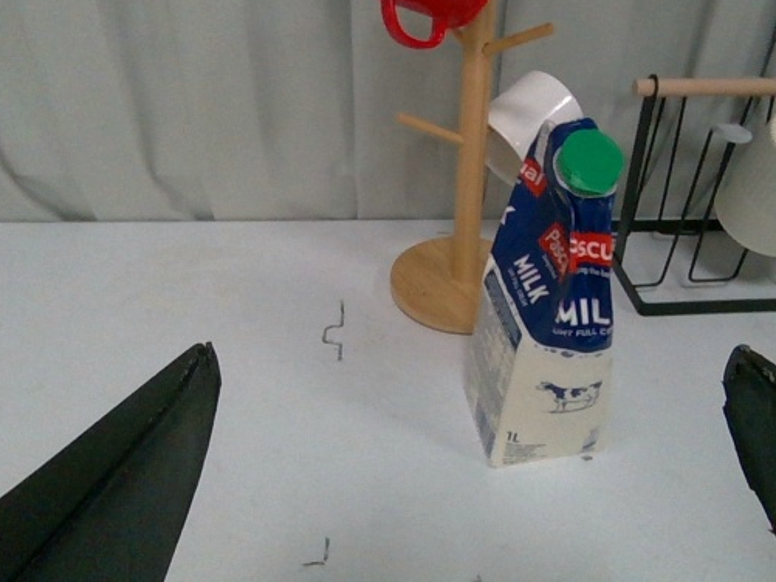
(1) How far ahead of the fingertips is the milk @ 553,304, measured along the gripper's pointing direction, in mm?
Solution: 167
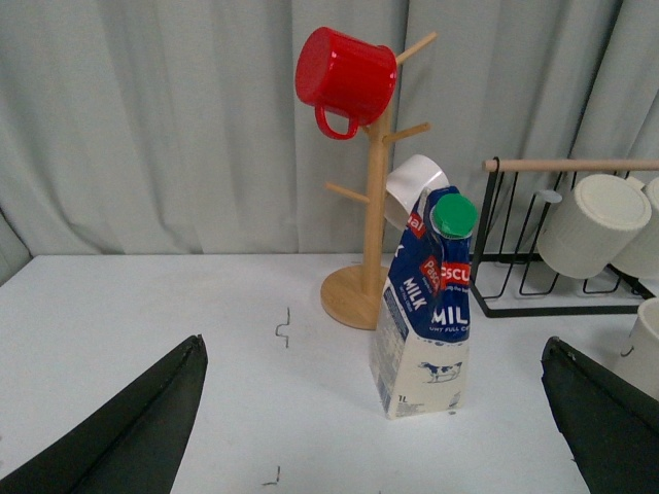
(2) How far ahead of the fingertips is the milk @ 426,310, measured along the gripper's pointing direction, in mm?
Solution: 173
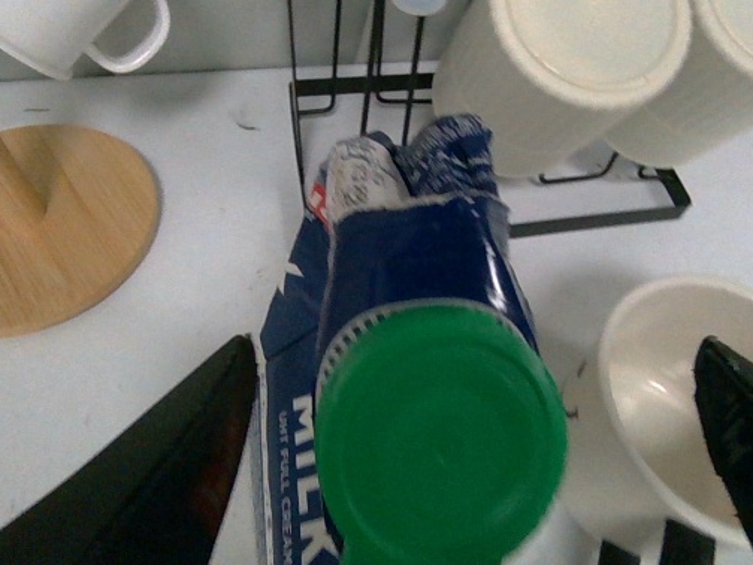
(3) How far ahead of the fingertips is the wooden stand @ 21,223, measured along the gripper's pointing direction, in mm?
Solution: 161
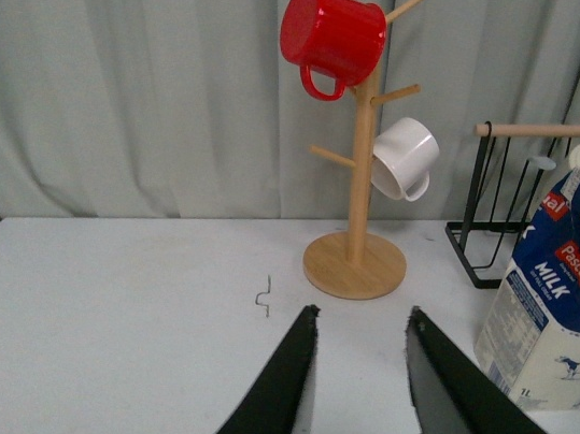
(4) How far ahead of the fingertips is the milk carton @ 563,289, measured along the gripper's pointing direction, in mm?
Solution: 164
